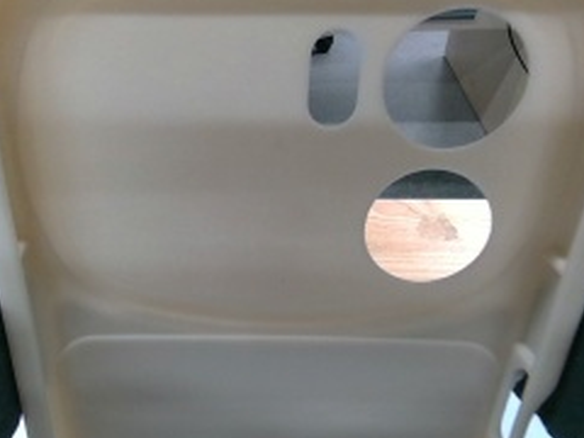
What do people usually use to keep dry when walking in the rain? An umbrella or raincoat
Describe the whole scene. A smooth, pale beige panel fills most of the view, with openings toward the upper right. Grey surfaces and a patch of light wood grain can be seen through them. Below is a separate flat section with rounded corners.
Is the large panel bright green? No, it's pale beige.
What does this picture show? It shows a close view of a pale beige, plastic-looking panel with several cutouts in it.
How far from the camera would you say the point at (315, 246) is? Approximately 0.073 m.
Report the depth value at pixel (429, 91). I'd say 1.732 m.
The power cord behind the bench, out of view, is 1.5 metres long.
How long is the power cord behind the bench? 1.5 metres
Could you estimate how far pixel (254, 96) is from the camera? Maybe 0.063 m.
